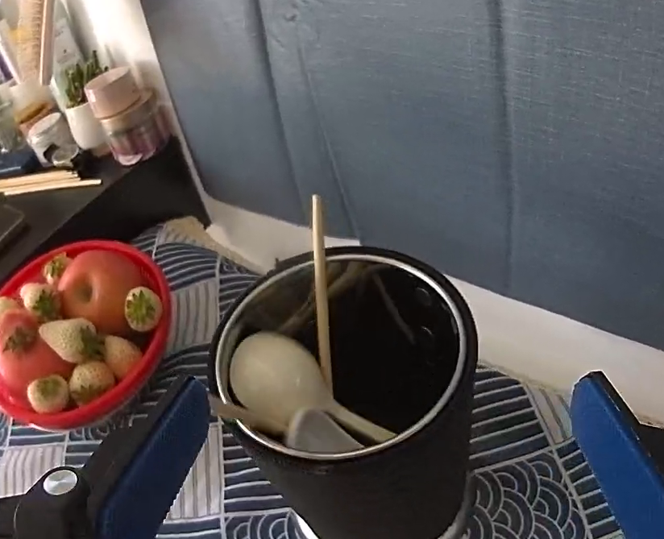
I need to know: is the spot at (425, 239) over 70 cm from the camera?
No.
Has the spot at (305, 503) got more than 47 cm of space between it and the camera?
No.
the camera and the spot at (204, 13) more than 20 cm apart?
Yes.
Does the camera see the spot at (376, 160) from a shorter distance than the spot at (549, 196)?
No.
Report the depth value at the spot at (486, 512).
26.8 cm.
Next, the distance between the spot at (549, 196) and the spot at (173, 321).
32.8 cm.
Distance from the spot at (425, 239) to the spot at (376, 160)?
7.6 cm.
